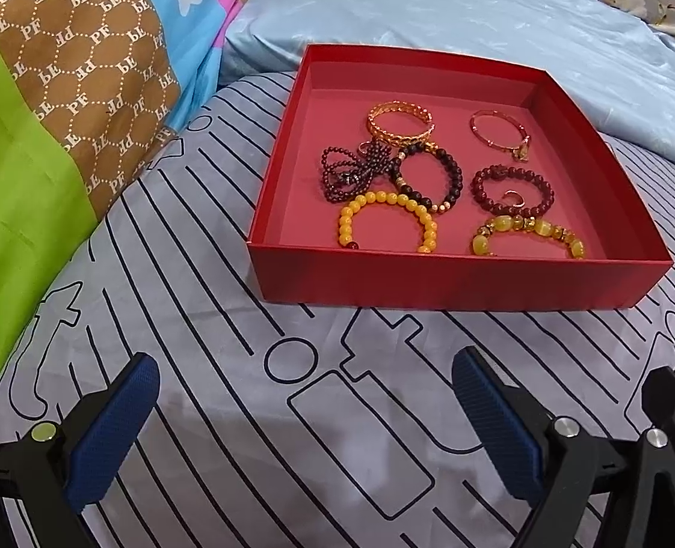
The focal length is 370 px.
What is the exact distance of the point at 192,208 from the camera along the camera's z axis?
23.4 centimetres

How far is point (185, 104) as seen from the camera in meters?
0.320

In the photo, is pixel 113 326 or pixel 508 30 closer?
pixel 113 326

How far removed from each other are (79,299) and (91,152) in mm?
106

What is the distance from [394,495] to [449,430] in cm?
4.0

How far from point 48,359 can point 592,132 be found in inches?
16.21

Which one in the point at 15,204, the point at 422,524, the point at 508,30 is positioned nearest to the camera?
the point at 422,524

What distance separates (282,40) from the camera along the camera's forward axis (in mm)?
341

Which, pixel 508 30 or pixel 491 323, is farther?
pixel 508 30

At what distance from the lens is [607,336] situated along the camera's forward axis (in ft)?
0.595

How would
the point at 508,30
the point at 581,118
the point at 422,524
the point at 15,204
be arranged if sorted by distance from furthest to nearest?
the point at 508,30
the point at 581,118
the point at 15,204
the point at 422,524

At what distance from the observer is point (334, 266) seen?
16.4 cm

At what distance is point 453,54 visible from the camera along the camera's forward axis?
289 millimetres

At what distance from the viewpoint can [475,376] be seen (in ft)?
0.312

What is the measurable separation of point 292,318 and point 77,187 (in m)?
0.175

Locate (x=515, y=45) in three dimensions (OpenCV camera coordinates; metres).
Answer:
(0.228, -0.272, 0.354)

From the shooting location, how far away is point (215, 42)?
341 mm

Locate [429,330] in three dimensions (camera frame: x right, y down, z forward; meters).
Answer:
(0.048, 0.030, 0.188)

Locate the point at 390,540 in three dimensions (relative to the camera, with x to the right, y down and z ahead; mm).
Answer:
(26, 117, 130)

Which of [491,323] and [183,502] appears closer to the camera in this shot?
[183,502]

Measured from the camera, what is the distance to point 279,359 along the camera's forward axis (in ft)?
0.585

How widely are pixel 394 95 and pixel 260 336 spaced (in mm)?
259

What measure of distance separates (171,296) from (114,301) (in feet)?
0.126
